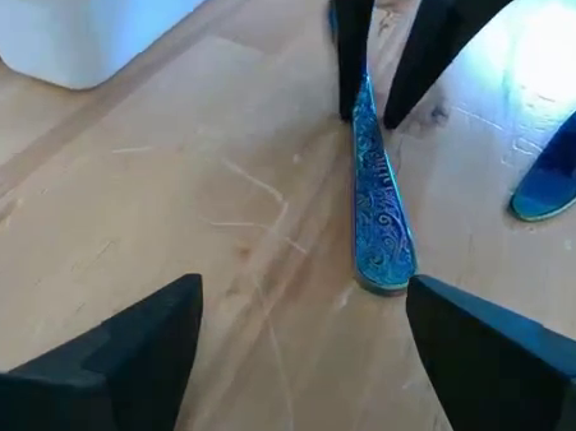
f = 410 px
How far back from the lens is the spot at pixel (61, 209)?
Approx. 5.3 inches.

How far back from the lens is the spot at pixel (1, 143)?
Approx. 6.0 inches.

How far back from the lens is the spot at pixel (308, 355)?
Approx. 4.4 inches.

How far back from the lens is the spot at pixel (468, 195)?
Approx. 6.3 inches.

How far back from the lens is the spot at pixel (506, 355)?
Approx. 2.7 inches.

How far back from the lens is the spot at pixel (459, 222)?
Approx. 5.9 inches.

